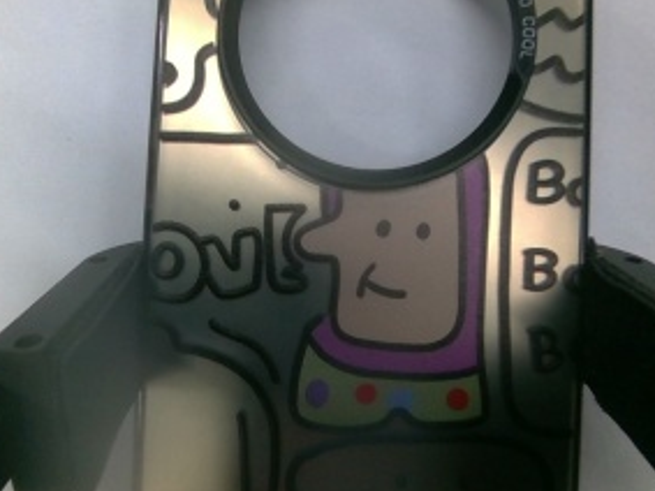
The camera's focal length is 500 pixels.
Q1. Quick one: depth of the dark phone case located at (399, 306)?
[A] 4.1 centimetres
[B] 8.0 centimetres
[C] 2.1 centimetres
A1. [B] 8.0 centimetres

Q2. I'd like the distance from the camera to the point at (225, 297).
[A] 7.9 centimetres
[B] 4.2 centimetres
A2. [A] 7.9 centimetres

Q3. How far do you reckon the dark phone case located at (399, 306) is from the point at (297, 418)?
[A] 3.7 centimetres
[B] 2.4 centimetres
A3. [B] 2.4 centimetres

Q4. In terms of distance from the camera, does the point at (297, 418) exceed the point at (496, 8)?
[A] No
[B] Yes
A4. [A] No

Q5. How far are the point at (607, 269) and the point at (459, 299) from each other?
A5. 2.3 centimetres

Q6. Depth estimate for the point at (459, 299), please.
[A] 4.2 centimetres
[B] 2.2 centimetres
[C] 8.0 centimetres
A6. [C] 8.0 centimetres

